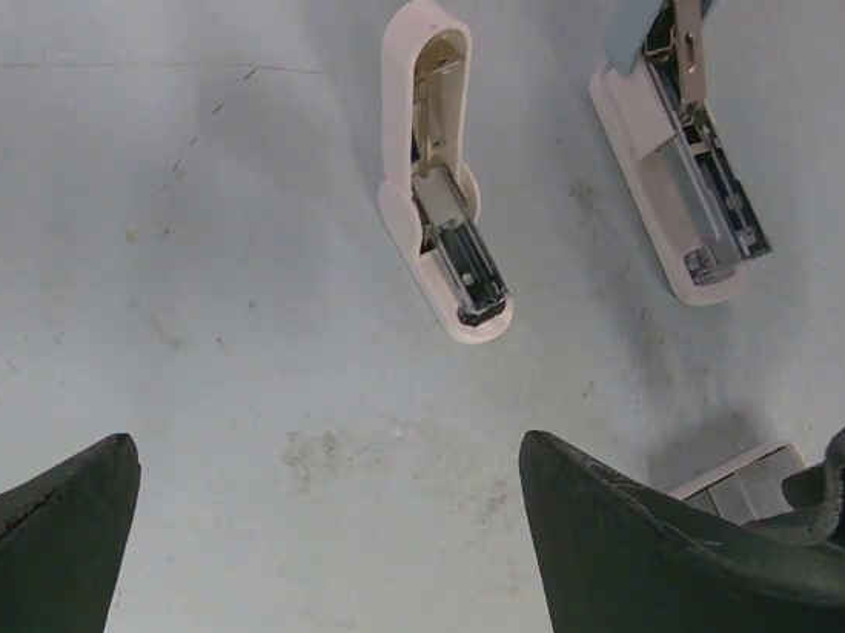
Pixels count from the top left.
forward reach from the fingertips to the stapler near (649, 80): 154 millimeters
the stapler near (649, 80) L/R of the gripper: right
